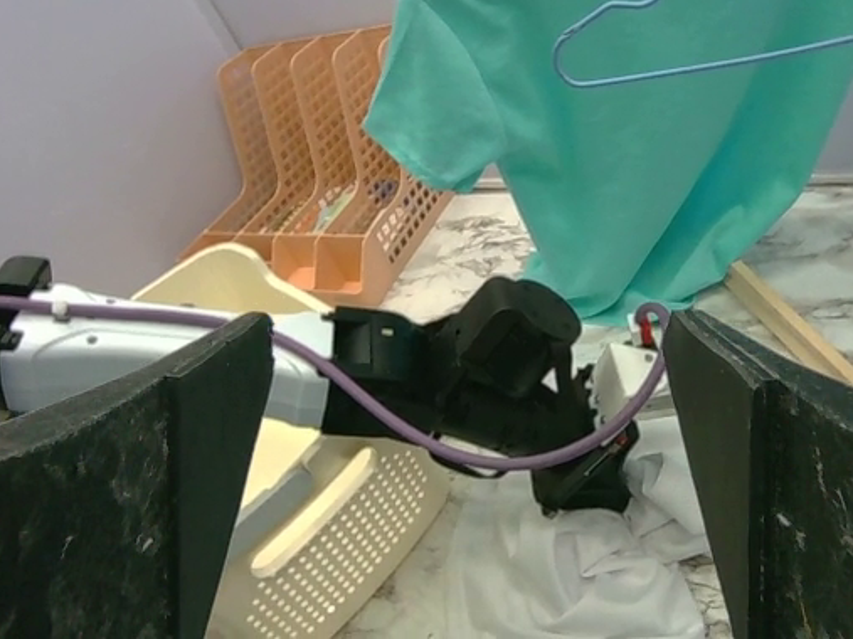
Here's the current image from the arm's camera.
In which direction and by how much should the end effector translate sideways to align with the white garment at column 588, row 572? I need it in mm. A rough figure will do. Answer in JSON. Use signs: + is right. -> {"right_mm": 76}
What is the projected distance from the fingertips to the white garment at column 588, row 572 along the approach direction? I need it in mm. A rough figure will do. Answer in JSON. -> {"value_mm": 43}
